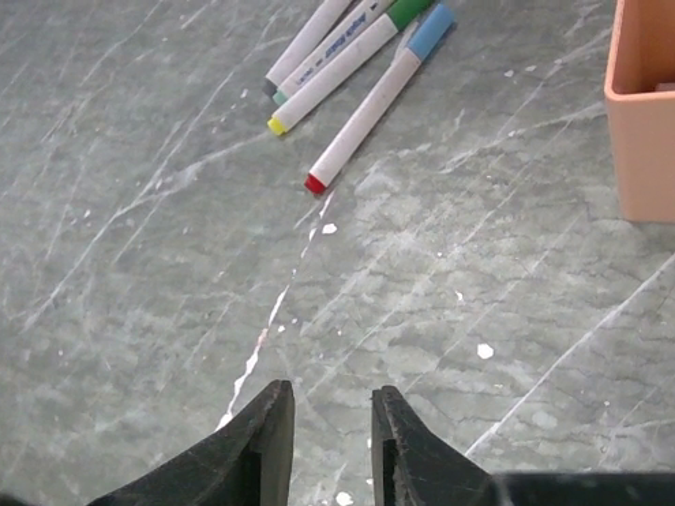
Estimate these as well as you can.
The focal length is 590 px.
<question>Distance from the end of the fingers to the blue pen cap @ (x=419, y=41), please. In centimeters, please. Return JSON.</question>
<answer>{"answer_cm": 24.8}</answer>
